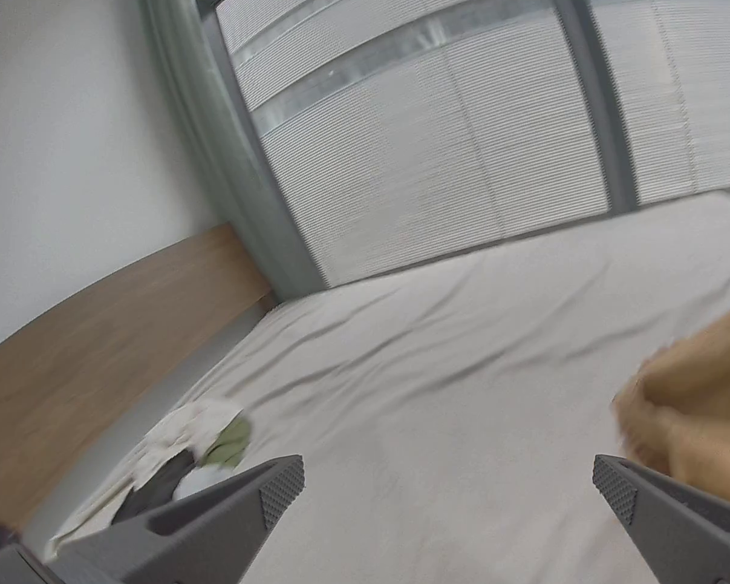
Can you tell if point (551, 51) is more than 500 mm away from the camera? yes
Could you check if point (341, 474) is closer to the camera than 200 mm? no
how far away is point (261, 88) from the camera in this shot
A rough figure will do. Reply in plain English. Its depth is about 1308 mm.
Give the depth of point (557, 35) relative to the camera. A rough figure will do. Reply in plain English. I'd estimate 772 mm.
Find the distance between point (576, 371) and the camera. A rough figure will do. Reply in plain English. That's 383 mm.
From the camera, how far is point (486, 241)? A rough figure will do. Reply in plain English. Somewhere near 1201 mm.
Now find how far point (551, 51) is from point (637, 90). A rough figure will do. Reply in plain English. About 332 mm apart.
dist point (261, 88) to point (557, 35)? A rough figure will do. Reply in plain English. It comes to 1242 mm.
